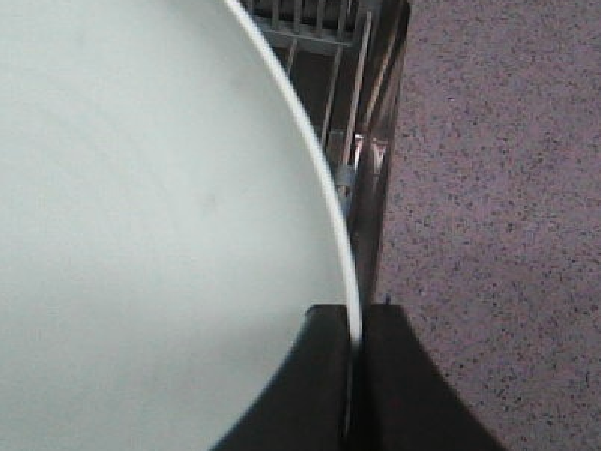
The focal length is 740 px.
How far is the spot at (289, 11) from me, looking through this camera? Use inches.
21.3 in.

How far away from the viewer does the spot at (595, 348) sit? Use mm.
399 mm.

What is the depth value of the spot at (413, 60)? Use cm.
47.7 cm.

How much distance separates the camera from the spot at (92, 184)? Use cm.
15.8 cm.

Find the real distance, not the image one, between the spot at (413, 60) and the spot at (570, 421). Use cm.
23.7 cm.

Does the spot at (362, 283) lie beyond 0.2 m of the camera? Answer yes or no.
Yes.

